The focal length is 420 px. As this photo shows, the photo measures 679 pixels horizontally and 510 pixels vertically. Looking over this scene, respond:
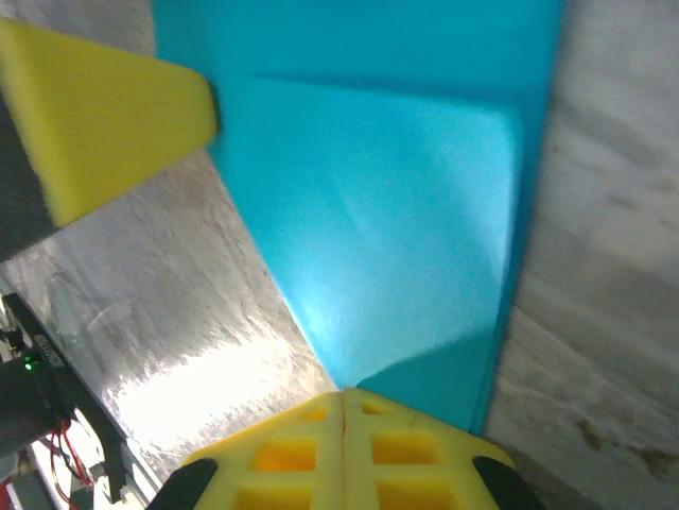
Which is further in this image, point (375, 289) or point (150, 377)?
point (150, 377)

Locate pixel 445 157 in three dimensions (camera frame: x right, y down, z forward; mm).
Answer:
(16, -15, 62)

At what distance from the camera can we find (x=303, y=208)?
0.086 m

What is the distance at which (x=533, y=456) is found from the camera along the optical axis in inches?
2.64

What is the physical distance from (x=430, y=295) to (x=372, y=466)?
28 millimetres

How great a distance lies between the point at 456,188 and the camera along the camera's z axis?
0.062m

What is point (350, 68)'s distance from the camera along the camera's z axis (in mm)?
69

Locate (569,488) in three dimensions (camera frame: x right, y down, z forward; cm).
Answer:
(3.6, 3.7, 6.5)

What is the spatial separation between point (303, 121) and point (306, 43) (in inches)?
0.53

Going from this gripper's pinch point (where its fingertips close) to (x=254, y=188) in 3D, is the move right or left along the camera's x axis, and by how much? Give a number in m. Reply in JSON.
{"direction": "left", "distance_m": 0.021}

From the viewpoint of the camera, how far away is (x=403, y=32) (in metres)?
0.061

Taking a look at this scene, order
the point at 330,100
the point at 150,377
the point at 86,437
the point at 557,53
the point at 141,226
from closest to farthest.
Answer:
the point at 557,53 < the point at 330,100 < the point at 141,226 < the point at 150,377 < the point at 86,437

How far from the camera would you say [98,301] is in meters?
0.201

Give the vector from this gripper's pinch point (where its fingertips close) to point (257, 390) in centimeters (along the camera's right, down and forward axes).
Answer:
(-2.6, 0.4, 2.8)

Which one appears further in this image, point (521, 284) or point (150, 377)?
point (150, 377)

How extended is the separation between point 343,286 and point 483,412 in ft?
0.113

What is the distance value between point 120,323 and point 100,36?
0.119m

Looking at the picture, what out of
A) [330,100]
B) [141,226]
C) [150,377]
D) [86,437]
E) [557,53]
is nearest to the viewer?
[557,53]

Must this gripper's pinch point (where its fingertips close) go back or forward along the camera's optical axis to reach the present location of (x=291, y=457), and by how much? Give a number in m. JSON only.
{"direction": "back", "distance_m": 0.021}

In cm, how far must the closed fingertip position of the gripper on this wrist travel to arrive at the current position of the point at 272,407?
3.3

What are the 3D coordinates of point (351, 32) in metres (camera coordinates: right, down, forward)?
(0.002, -0.036, 0.067)

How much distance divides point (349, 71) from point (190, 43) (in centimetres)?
5.0

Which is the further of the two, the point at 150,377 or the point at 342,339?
the point at 150,377

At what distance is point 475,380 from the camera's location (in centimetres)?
6.9

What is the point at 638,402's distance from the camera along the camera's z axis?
5.5cm

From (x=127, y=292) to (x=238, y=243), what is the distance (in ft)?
0.297

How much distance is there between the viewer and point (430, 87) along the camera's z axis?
6.0cm
